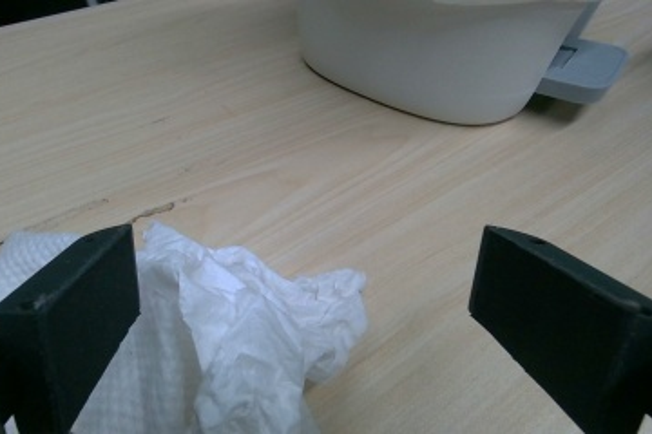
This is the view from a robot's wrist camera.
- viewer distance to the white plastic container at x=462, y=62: 22.0 cm
